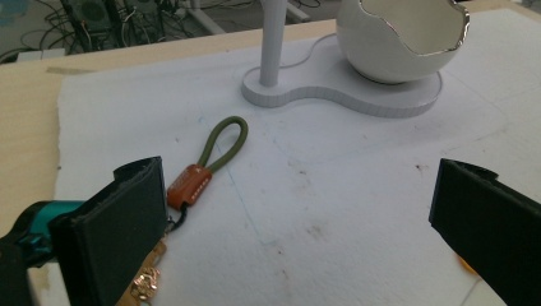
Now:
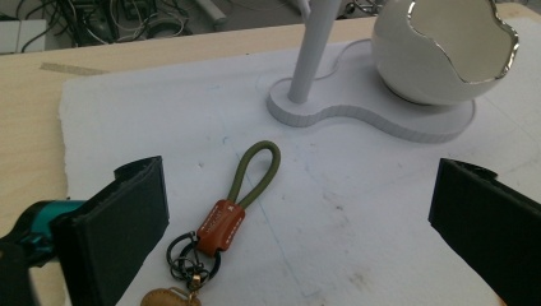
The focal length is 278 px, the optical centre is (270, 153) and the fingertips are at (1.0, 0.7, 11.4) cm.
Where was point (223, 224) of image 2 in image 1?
[191, 183]
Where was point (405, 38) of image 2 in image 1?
[361, 23]
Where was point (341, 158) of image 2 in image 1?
[308, 132]
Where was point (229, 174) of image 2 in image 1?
[201, 145]
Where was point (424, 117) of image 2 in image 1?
[390, 95]
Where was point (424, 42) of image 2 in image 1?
[375, 22]
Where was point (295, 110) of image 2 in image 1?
[264, 91]
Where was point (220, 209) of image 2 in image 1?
[189, 172]
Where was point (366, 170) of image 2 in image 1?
[332, 141]
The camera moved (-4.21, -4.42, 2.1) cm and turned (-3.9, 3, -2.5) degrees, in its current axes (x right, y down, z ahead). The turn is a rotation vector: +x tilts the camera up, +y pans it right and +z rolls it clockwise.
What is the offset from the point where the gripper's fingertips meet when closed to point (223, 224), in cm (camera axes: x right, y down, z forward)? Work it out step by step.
Same point in image 1: (191, 183)
Lens distortion: small
Without the rotation = (191, 183) rotated by (3.9, -3, 2.5) degrees = (175, 160)
Parallax in y = 160 - 224 = -64 px
Pixels from centre = 160 - 153 = 7 px
Depth = (focal length * move down - pixels from centre * move ahead) / parallax = (278 * (-4.42) - 7 * 2.1) / (-64) = (-1228.76 - 14.7) / (-64) = -1243.46 / (-64) = 19.4 cm
Right of the camera = (x - centre x) * depth / focal length = (223 - 270) * 19.4 / 278 = -3.3 cm
Down from the camera = (y - centre y) * depth / focal length = (224 - 153) * 19.4 / 278 = 5.0 cm
From the fingertips = (right, down, depth) - fingertips = (-3.3, 5.0, 19.4) - (1.0, 0.7, 11.4) = (-4.3, 4.3, 8.0) cm
Would the fingertips close on that exact spot? no
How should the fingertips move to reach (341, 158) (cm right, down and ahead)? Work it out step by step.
Same point in image 1: (308, 132)
Lens distortion: small
Without the rotation = (308, 132) rotated by (3.9, -3, 2.5) degrees = (295, 114)
Parallax in x = 295 - 341 = -46 px
Pixels from centre = 295 - 270 = 25 px
Depth = (focal length * move right - pixels from centre * move ahead) / parallax = (278 * (-4.21) - 25 * 2.1) / (-46) = (-1170.38 - 52.5) / (-46) = -1222.88 / (-46) = 26.6 cm
Right of the camera = (x - centre x) * depth / focal length = (341 - 270) * 26.6 / 278 = 6.8 cm
Down from the camera = (y - centre y) * depth / focal length = (158 - 153) * 26.6 / 278 = 0.5 cm
From the fingertips = (right, down, depth) - fingertips = (6.8, 0.5, 26.6) - (1.0, 0.7, 11.4) = (5.8, -0.2, 15.2) cm
Would the fingertips close on that exact spot? no
